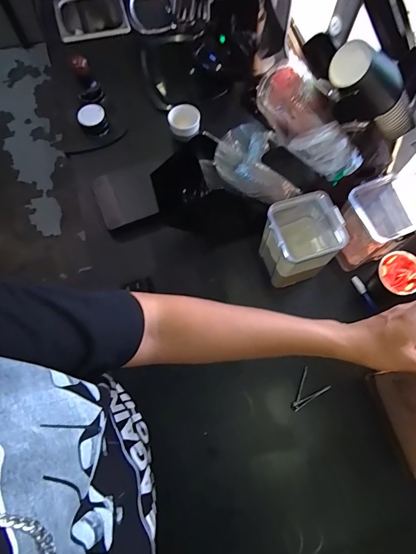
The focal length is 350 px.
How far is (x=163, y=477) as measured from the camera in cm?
57.4

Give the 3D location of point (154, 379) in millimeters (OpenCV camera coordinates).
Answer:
(-87, 171, 592)

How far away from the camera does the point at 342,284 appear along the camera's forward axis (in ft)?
2.37

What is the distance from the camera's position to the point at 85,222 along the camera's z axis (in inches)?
71.96

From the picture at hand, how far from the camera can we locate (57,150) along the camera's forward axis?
1913mm

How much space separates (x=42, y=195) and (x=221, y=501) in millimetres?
1680

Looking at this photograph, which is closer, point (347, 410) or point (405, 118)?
point (405, 118)

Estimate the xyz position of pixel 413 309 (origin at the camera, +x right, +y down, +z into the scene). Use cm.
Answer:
(25.5, 4.0, 41.6)

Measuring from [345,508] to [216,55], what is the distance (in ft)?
3.25

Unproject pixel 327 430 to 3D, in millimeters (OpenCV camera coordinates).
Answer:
(223, 282, 632)

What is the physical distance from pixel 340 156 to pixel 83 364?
437mm

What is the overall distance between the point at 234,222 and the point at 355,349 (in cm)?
37.9

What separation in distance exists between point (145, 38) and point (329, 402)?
99.2 centimetres

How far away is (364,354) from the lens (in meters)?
0.42

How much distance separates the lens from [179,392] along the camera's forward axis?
60.6 cm

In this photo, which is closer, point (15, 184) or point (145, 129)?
point (145, 129)

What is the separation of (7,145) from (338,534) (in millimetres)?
2123

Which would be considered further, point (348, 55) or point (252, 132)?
point (252, 132)

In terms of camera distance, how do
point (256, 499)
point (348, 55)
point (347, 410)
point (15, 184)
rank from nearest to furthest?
point (348, 55) < point (256, 499) < point (347, 410) < point (15, 184)

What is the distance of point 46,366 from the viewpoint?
28.2 centimetres

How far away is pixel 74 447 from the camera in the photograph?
0.863ft

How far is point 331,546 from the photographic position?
1.825 ft

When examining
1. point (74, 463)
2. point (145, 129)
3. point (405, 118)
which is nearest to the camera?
point (74, 463)
